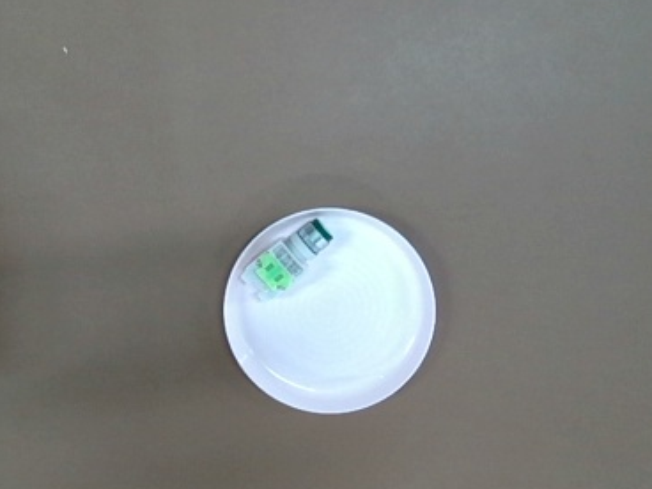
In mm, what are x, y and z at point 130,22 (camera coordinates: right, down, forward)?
(-165, -187, 579)

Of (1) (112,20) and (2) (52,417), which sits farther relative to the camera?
(2) (52,417)

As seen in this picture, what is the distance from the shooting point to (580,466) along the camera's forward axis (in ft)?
2.080

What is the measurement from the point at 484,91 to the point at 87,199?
35.5 cm

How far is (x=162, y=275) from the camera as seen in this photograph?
0.612 meters

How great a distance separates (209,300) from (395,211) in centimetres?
18.4

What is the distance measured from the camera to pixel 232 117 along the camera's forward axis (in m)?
0.590

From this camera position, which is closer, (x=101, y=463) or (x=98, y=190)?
(x=98, y=190)

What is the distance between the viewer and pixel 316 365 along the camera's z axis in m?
0.618

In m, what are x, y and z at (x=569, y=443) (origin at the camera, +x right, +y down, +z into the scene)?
(0.225, 0.185, 0.631)

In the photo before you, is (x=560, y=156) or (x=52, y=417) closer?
(x=560, y=156)

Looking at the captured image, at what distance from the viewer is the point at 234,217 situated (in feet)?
1.979

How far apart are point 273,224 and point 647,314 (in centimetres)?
34.0

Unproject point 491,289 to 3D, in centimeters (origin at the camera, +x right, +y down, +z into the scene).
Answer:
(14.6, 4.1, 60.9)

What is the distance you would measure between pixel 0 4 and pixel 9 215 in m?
0.179

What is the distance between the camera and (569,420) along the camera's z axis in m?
0.627

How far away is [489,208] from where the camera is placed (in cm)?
59.9

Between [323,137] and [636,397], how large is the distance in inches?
14.49

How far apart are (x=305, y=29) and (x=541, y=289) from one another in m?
0.303

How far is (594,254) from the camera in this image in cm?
60.4

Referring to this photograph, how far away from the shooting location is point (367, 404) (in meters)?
0.609
